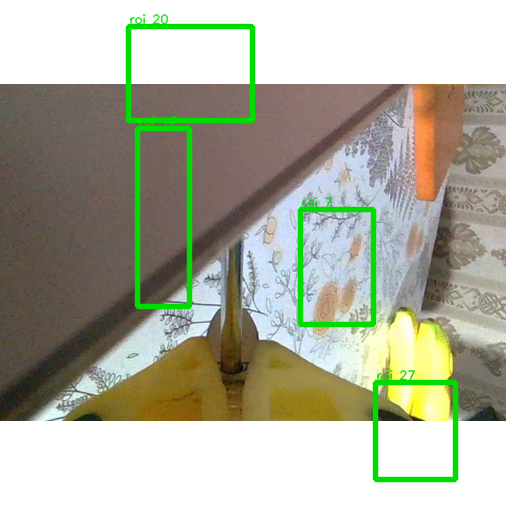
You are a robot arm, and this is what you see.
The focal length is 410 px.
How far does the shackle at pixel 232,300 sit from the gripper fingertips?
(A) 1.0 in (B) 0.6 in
(B) 0.6 in
